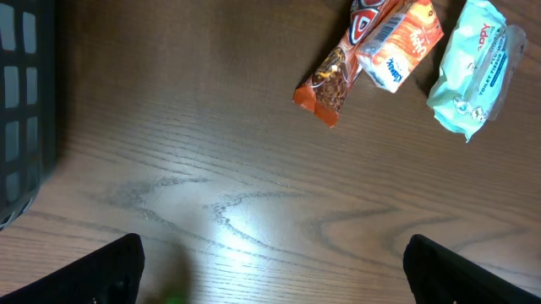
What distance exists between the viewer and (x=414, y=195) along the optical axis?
12.84 inches

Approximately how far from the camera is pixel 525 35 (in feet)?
0.91

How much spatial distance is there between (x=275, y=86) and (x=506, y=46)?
0.724 ft

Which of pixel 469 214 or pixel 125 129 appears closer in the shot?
pixel 125 129

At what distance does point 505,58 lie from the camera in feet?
0.83

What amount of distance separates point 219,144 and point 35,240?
0.684 feet

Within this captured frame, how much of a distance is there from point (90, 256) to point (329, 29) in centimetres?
26.3

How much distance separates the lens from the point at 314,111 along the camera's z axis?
0.857 feet

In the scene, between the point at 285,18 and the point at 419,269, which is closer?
the point at 419,269

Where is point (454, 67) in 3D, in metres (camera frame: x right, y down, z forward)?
(0.171, -0.080, 0.255)

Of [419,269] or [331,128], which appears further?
[331,128]

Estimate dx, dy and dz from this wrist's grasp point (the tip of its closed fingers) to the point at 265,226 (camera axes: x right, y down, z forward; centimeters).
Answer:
(-0.7, 4.9, 21.2)

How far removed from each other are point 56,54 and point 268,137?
0.662ft

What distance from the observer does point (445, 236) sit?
13.68 inches

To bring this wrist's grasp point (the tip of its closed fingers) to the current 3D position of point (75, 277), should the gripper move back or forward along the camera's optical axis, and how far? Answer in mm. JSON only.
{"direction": "back", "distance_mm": 29}

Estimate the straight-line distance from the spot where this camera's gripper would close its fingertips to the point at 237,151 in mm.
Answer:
192

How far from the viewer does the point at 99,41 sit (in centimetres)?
23.9

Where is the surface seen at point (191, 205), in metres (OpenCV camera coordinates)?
(-0.085, 0.056, 0.289)

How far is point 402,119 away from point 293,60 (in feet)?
0.45

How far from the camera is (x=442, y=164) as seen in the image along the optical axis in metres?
0.32

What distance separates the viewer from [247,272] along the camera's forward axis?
1.043ft

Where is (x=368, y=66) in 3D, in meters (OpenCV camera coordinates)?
(0.085, -0.077, 0.243)

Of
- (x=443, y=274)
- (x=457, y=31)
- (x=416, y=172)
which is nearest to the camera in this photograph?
(x=443, y=274)

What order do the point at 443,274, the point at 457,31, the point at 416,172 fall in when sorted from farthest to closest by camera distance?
the point at 416,172
the point at 457,31
the point at 443,274

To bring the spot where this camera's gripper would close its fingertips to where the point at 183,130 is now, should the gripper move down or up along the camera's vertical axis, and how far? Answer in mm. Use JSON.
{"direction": "up", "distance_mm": 55}

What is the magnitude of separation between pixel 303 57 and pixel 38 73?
8.77 inches

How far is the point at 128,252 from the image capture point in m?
0.09
